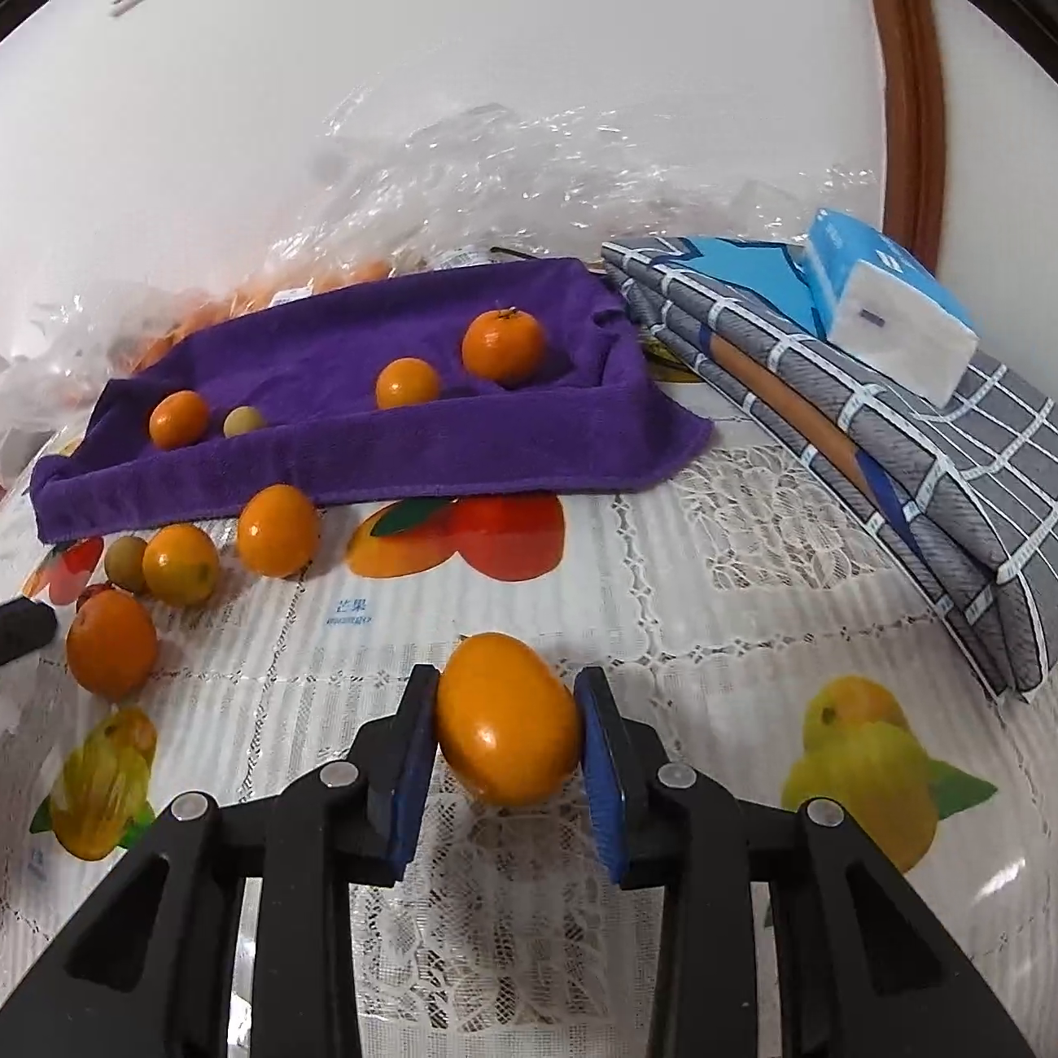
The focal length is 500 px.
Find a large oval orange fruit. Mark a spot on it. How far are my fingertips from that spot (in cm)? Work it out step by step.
Where the fingertips would meet: at (512, 691), depth ≈ 12.9 cm
Large oval orange fruit: at (504, 718), depth ≈ 9.2 cm
Ahead = object depth − fingertip depth = 9.2 − 12.9 = -3.7 cm
Right of the fingertips ≈ -0.2 cm
Down from the fingertips ≈ -0.5 cm
Distance = √(ahead² + right² + down²) = √((-3.7)² + (-0.2)² + (-0.5)²) = 3.7 cm
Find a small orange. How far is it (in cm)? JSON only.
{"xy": [278, 531], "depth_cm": 16.7}
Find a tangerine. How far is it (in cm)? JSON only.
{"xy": [111, 644], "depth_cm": 13.5}
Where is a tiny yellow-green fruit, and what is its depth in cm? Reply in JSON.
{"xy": [242, 420], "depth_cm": 23.0}
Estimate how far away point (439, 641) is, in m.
0.15
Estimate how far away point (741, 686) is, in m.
0.13
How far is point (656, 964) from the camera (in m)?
0.08
